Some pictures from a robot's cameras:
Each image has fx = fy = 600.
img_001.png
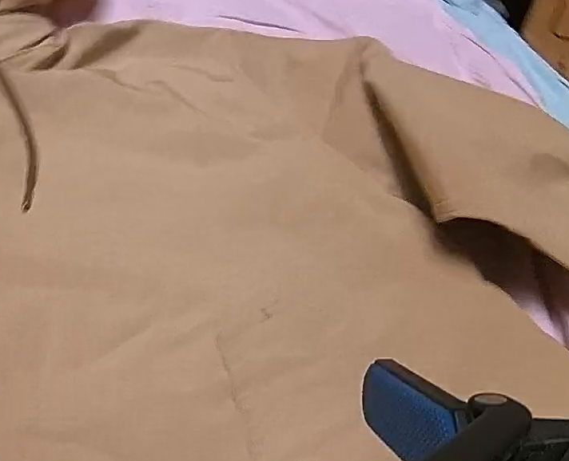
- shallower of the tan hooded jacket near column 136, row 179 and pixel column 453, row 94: The tan hooded jacket near column 136, row 179.
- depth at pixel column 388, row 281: 11.9 inches.
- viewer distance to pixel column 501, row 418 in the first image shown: 3.6 inches.
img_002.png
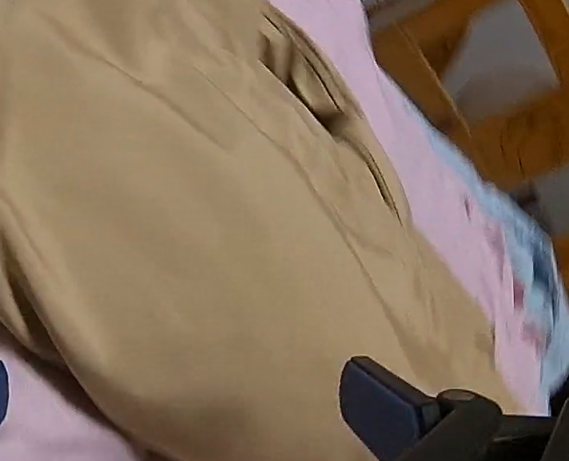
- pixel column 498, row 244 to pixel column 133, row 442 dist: 27.6 inches.
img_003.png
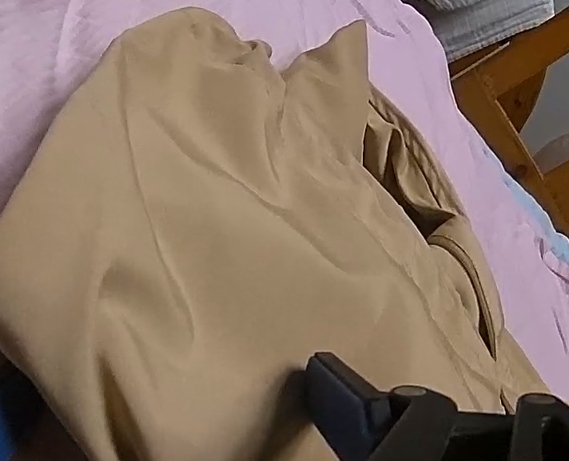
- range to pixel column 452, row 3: 41.1 inches.
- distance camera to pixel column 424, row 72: 22.4 inches.
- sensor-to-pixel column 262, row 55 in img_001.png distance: 17.1 inches.
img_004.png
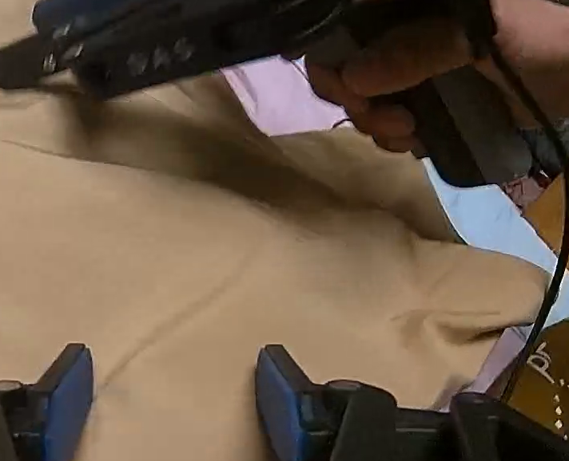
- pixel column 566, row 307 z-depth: 17.2 inches.
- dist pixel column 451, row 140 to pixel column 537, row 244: 10.5 inches.
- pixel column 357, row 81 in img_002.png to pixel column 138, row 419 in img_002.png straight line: 16.4 inches.
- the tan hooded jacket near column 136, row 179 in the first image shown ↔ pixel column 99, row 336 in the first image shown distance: 3.7 inches.
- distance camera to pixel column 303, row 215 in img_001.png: 12.5 inches.
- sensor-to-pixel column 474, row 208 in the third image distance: 21.7 inches.
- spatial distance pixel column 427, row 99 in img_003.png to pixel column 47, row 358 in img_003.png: 19.5 inches.
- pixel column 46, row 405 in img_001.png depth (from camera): 8.8 inches.
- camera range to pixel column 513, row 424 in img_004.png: 3.5 inches.
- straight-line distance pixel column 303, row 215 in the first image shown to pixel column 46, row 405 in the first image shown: 6.4 inches.
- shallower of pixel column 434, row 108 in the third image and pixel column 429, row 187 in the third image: Pixel column 429, row 187 in the third image.
